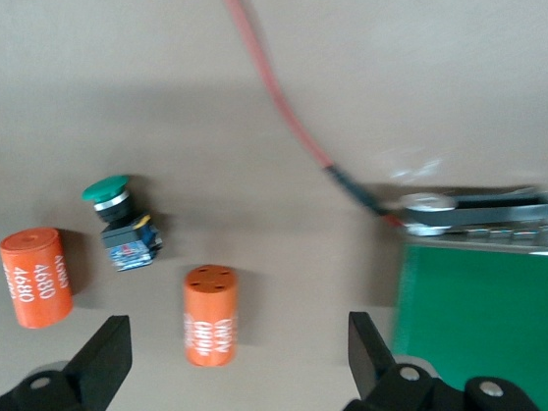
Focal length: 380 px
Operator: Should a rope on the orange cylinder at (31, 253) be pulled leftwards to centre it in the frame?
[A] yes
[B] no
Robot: [B]
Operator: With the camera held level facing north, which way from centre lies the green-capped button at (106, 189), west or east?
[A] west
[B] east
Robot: [A]
